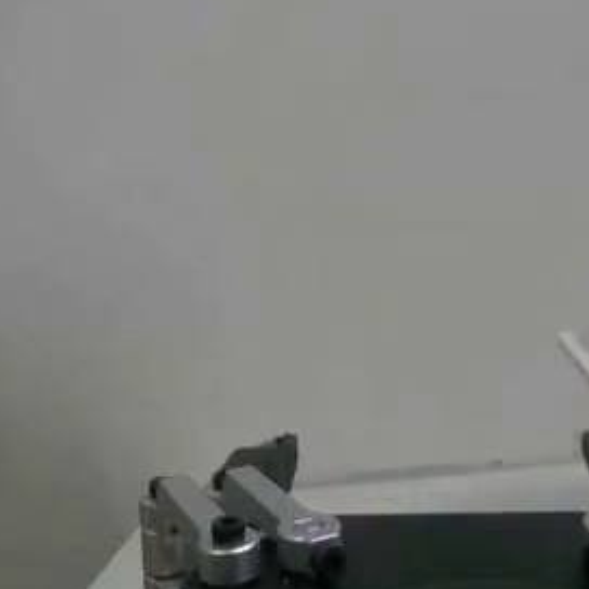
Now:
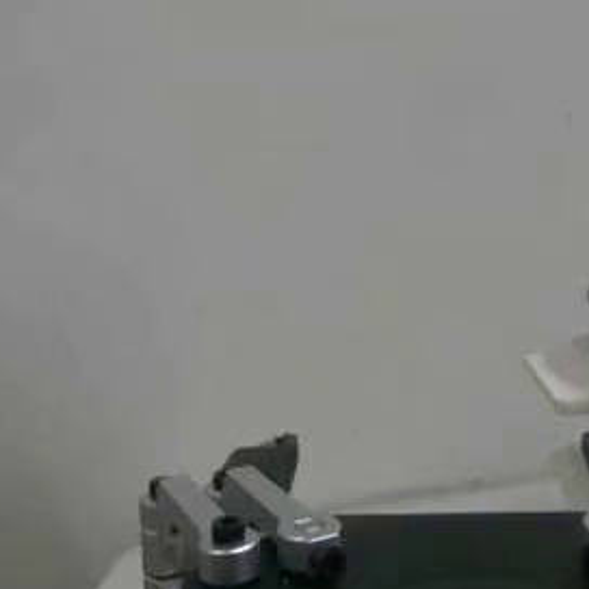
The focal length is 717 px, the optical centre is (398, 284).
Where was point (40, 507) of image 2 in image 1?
[77, 457]
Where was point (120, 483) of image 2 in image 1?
[155, 447]
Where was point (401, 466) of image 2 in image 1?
[427, 441]
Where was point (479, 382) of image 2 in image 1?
[508, 363]
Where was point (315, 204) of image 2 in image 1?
[358, 179]
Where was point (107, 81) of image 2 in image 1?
[163, 48]
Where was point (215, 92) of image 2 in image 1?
[267, 63]
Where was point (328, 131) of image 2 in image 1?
[375, 107]
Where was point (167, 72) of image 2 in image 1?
[222, 42]
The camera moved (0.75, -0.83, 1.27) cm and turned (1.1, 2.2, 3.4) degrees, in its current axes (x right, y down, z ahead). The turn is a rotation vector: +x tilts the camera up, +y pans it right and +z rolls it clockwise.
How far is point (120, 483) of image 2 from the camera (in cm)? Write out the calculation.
In image 1: (155, 447)
Lens distortion: small
Corrected for the turn = (155, 447) rotated by (-1.1, -2.2, -3.4) degrees = (133, 479)
Shift in x = 133 - 120 = 13 px
Pixels from centre = 133 - 398 = -265 px
Depth = (focal length * move right - pixels from centre * move ahead) / shift = (717 * 0.75 - (-265) * 1.27) / 13 = (537.75 - (-336.55)) / 13 = 874.3 / 13 = 67.3 cm
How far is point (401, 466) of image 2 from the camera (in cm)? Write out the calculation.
In image 1: (427, 441)
Lens distortion: small
Corrected for the turn = (427, 441) rotated by (-1.1, -2.2, -3.4) degrees = (409, 454)
Shift in y = 454 - 466 = -12 px
Pixels from centre = 454 - 284 = 170 px
Depth = (focal length * move down - pixels from centre * move ahead) / shift = (717 * (-0.83) - 170 * 1.27) / (-12) = (-595.11 - 215.9) / (-12) = -811.01 / (-12) = 67.6 cm
